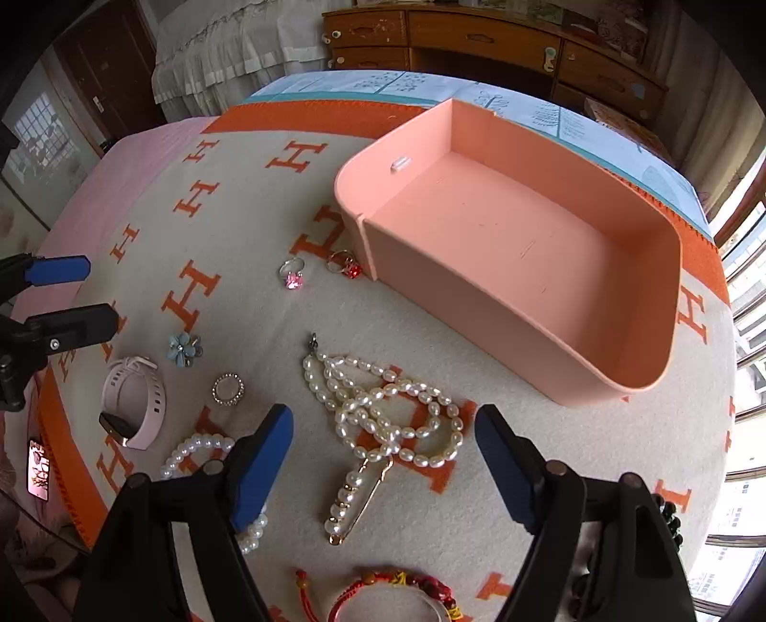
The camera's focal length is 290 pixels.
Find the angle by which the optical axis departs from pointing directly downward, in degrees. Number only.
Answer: 26
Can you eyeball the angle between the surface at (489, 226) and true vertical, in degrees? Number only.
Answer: 89
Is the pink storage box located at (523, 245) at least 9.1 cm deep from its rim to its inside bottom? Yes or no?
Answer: No.
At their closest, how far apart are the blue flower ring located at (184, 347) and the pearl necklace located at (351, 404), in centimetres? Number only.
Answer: 6.8
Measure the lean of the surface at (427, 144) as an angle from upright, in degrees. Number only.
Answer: 1
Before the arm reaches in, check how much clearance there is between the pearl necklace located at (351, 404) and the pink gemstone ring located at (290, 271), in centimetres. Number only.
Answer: 3.3
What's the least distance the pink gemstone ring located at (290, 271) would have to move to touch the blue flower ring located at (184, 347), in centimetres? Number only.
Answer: 6.3
